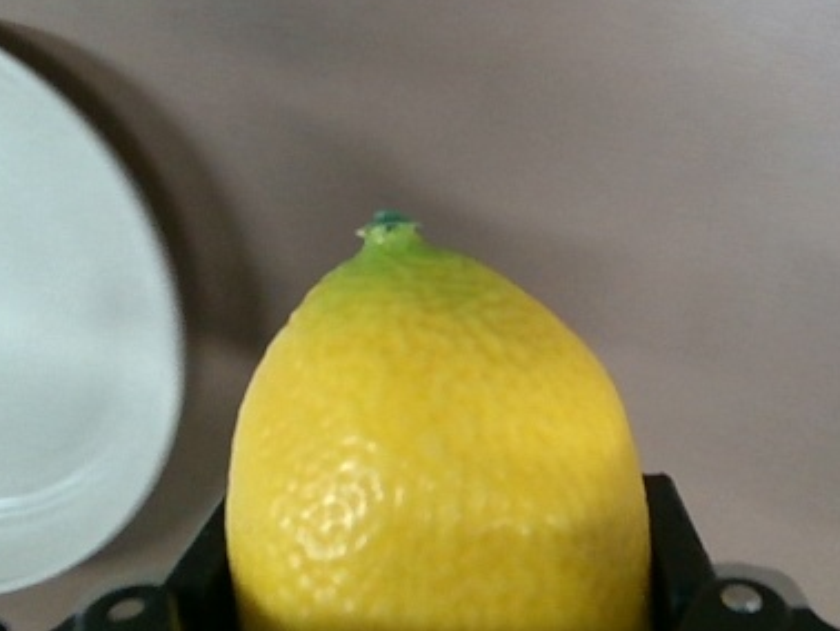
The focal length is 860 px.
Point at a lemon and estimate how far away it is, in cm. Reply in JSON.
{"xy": [441, 529], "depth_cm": 11.1}
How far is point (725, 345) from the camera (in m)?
0.258
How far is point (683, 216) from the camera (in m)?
0.250
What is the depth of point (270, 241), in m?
0.268
